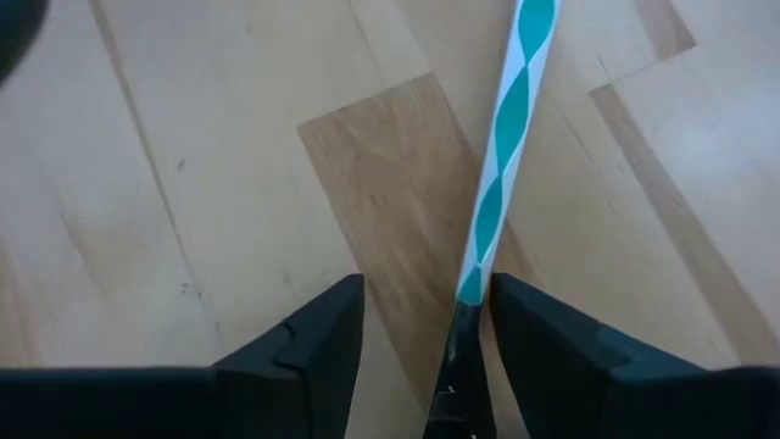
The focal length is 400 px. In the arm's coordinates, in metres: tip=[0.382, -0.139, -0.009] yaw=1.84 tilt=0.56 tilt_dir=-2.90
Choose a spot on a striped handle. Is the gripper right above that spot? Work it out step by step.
Striped handle: pixel (479, 274)
Going straight down, the gripper lands at: (428, 292)
Offset right in the image ~ 0.012 m
Offset up in the image ~ 0.004 m
Image right, in the arm's axes = (cos(yaw), sin(yaw)) = (cos(1.84), sin(1.84)) = (-0.266, 0.964)
Image up, in the arm's axes = (-sin(yaw), cos(yaw)) = (-0.964, -0.266)
Move = offset right * image right + offset up * image up = 0.012 * (-0.266, 0.964) + 0.004 * (-0.964, -0.266) = (-0.007, 0.011) m
Goal = tip + move = (0.382, -0.139) + (-0.007, 0.011) = (0.375, -0.128) m
Distance to move = sqrt((-0.007)**2 + 0.011**2) = 0.013 m
Lined up (within 0.02 m)? 0.013 < 0.02, so yes
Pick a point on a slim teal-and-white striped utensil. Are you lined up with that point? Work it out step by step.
Slim teal-and-white striped utensil: pixel (502, 145)
Going straight down, the gripper lands at: (428, 292)
Offset right in the image ~ 0.019 m
Offset up in the image ~ 0.037 m
Image right, in the arm's axes = (cos(yaw), sin(yaw)) = (cos(1.84), sin(1.84)) = (-0.266, 0.964)
Image up, in the arm's axes = (-sin(yaw), cos(yaw)) = (-0.964, -0.266)
Move = offset right * image right + offset up * image up = 0.019 * (-0.266, 0.964) + 0.037 * (-0.964, -0.266) = (-0.041, 0.008) m
Goal = tip + move = (0.382, -0.139) + (-0.041, 0.008) = (0.341, -0.131) m
Distance to move = sqrt((-0.041)**2 + 0.008**2) = 0.042 m
Lined up (within 0.02 m)? 0.042 >= 0.02, so no
